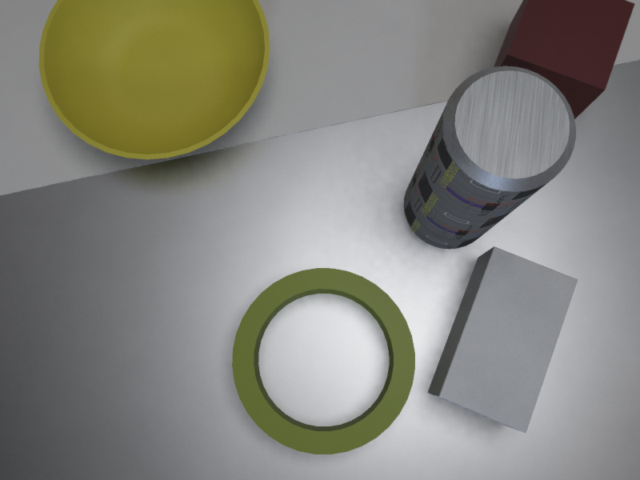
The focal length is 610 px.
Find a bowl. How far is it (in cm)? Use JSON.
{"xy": [153, 71], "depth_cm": 38.5}
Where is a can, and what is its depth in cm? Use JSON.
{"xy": [488, 154], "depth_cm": 23.7}
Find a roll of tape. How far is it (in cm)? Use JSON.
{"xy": [298, 430], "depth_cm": 32.4}
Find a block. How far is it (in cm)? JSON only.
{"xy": [568, 44], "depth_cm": 33.1}
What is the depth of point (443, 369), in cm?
33.0
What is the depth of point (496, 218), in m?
0.289
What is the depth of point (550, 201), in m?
0.371
